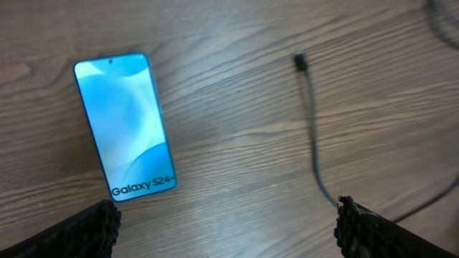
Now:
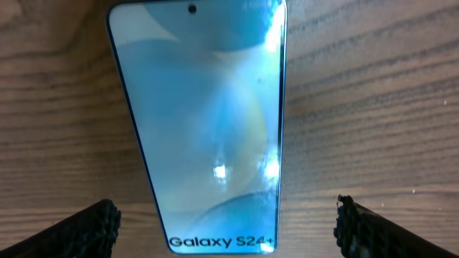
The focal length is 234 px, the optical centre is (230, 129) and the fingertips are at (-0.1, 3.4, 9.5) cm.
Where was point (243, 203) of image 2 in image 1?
[151, 153]
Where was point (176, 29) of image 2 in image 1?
[104, 70]
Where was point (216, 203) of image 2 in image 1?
[137, 156]
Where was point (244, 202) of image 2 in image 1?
[152, 152]
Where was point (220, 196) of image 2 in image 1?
[138, 151]
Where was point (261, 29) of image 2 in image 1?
[139, 66]
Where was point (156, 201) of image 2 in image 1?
[102, 164]
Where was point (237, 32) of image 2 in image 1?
[130, 68]
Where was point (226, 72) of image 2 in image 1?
[128, 85]
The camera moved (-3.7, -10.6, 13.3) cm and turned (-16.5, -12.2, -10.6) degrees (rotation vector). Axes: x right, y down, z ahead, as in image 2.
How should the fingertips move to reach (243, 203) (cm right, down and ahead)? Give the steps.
Same point in image 1: (151, 153)
Lens distortion: small
Without the rotation = (151, 153) rotated by (16.5, 12.2, 10.6) degrees = (206, 75)
Shift in y = 75 − 203 = -128 px
Pixels from centre = 75 − 129 = -54 px
Depth = (focal length × move down − pixels from centre × move ahead) / shift = (234 × (-10.6) − (-54) × 13.3) / (-128) = (-2480.4 − (-718.2)) / (-128) = -1762.2 / (-128) = 13.8 cm
Right of the camera = (x − centre x) × depth / focal length = (243 − 230) × 13.8 / 234 = 0.8 cm
Down from the camera = (y − centre y) × depth / focal length = (203 − 129) × 13.8 / 234 = 4.4 cm
From the fingertips = (right, down, depth) − fingertips = (0.8, 4.4, 13.8) − (-0.1, 3.4, 9.5) = (0.9, 1.0, 4.3) cm
Between the fingers? no
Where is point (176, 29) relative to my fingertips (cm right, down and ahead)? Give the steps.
Same point in image 1: (104, 70)
Lens distortion: small
Without the rotation = (104, 70) rotated by (16.5, 12.2, 10.6) degrees = (170, -20)
Shift in y = -20 − 29 = -49 px
Pixels from centre = -20 − 129 = -149 px
Depth = (focal length × move down − pixels from centre × move ahead) / shift = (234 × (-10.6) − (-149) × 13.3) / (-49) = (-2480.4 − (-1981.7)) / (-49) = -498.7 / (-49) = 10.2 cm
Right of the camera = (x − centre x) × depth / focal length = (176 − 230) × 10.2 / 234 = -2.4 cm
Down from the camera = (y − centre y) × depth / focal length = (29 − 129) × 10.2 / 234 = -4.4 cm
From the fingertips = (right, down, depth) − fingertips = (-2.4, -4.4, 10.2) − (-0.1, 3.4, 9.5) = (-2.3, -7.8, 0.7) cm
Between the fingers? no
